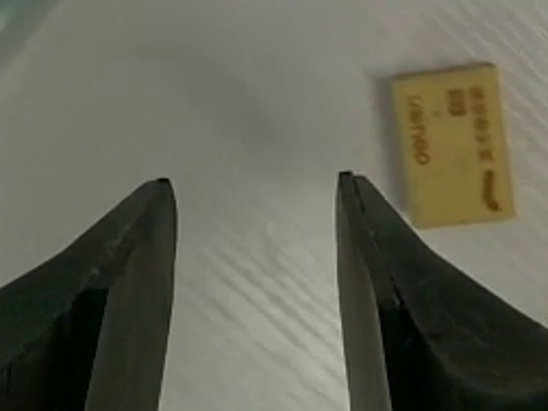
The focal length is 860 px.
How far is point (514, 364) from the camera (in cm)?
7.1
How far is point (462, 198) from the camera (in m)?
0.180
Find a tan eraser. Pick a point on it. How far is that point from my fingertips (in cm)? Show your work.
Where the fingertips would meet: at (254, 196), depth ≈ 14.9 cm
Tan eraser: at (453, 146), depth ≈ 17.8 cm
Forward = object depth − fingertip depth = 17.8 − 14.9 = 2.9 cm
Right of the fingertips ≈ 4.0 cm
Down from the fingertips ≈ -0.6 cm
Straight-line distance = √(forward² + right² + down²) = √(2.9² + 4.0² + (-0.6)²) = 5.0 cm
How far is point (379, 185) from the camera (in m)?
0.193
